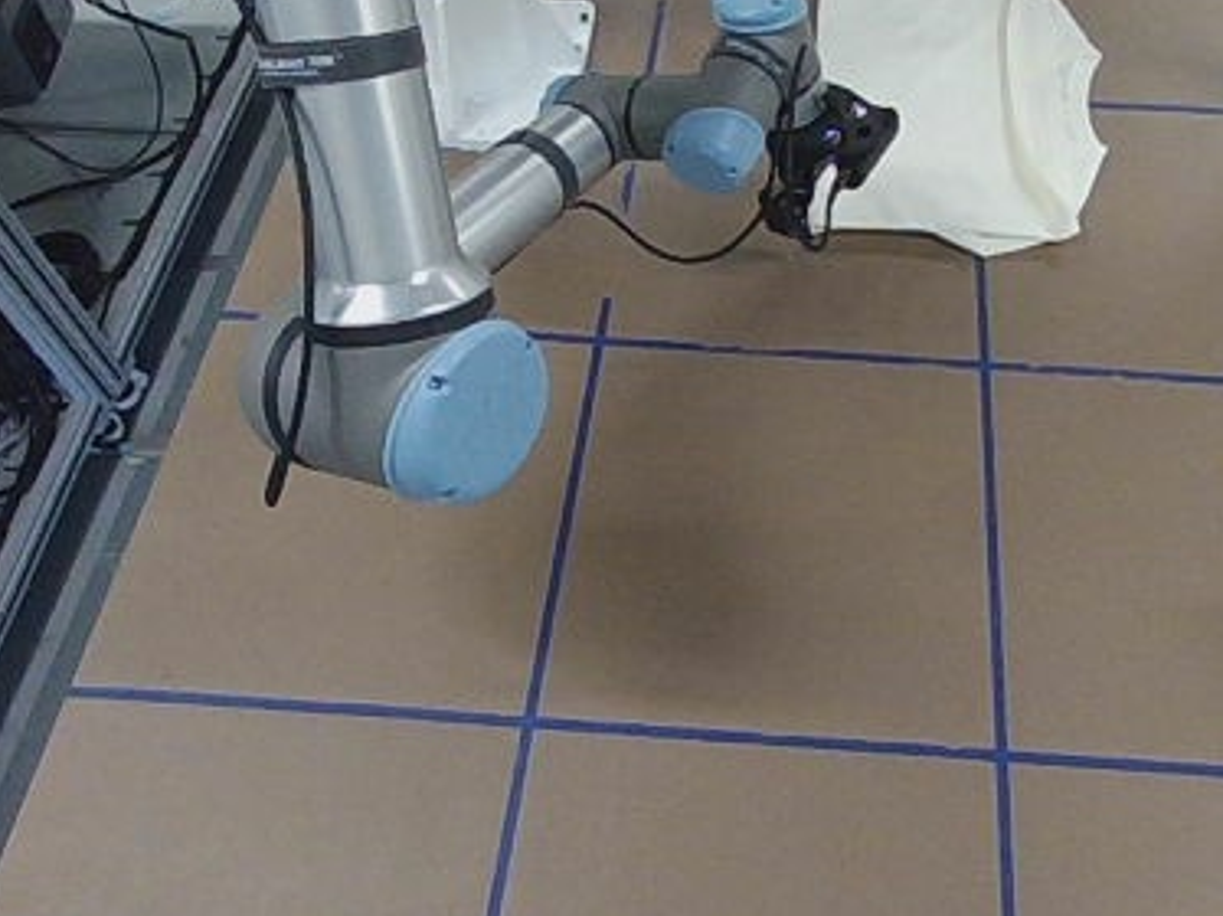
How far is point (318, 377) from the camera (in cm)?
72.7
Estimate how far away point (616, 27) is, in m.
1.547
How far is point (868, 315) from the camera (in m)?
1.276
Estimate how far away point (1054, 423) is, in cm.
119.8
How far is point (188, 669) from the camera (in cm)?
105.2
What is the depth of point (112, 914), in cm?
93.7
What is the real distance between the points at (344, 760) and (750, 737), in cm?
33.8
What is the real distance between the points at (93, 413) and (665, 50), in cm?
125.8
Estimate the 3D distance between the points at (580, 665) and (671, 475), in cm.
20.4
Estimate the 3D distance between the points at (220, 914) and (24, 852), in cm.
17.4
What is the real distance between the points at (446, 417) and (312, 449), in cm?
11.5
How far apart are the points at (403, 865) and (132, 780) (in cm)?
24.4
